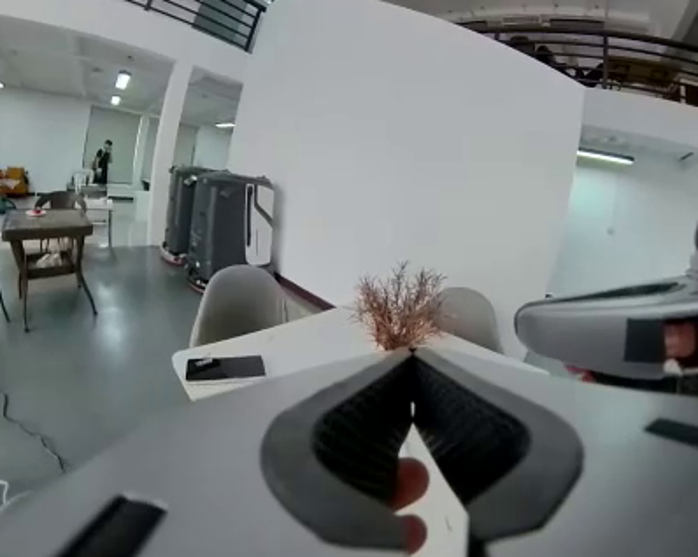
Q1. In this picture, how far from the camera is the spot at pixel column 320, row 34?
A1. 2.04 m.

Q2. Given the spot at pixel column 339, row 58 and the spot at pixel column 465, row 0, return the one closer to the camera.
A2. The spot at pixel column 339, row 58.

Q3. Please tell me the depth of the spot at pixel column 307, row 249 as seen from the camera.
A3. 2.50 m.

